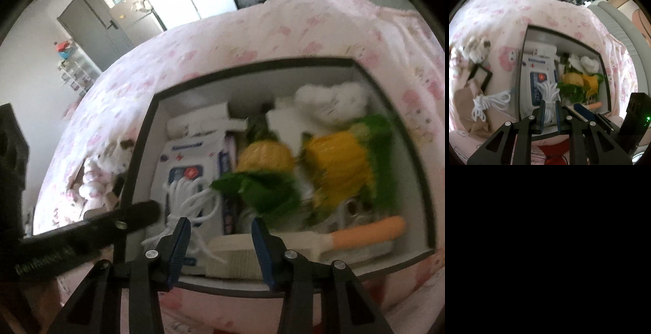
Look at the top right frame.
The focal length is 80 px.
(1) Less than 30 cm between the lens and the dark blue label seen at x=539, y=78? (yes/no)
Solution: Yes.
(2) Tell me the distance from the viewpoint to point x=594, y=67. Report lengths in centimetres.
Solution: 23.4 cm.
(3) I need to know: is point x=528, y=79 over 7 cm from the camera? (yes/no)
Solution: Yes.
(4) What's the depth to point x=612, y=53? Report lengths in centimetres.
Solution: 36.1 cm.
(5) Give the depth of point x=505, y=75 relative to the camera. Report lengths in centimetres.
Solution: 18.6 cm.
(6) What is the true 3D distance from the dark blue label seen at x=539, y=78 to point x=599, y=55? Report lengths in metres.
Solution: 0.274 m.
